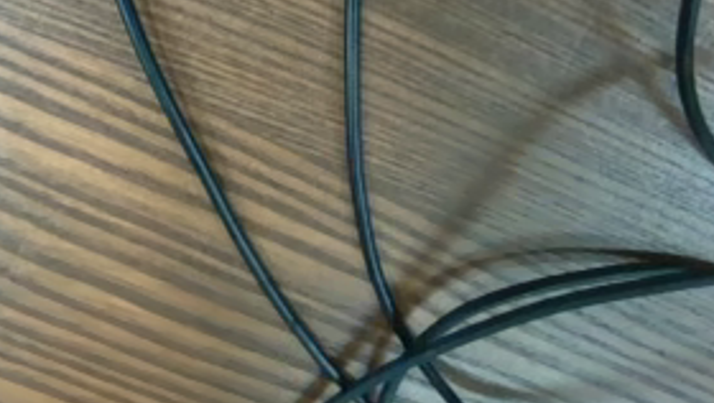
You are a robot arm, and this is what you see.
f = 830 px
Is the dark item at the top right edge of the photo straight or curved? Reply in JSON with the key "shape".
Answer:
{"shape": "curved"}
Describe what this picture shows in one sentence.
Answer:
Several dark cables lie across a brown wood-grain surface, with some of them crossing near the bottom and soft shadows around them.
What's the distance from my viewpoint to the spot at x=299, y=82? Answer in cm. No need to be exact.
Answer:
~19 cm
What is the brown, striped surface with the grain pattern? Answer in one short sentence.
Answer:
It is a wooden or wood-look surface.
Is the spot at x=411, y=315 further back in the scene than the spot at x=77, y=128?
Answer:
Yes
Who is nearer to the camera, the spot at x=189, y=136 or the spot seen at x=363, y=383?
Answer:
The spot at x=189, y=136
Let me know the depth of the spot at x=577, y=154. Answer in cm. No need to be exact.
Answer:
~21 cm
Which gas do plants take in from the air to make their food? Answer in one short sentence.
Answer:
Plants take in carbon dioxide.
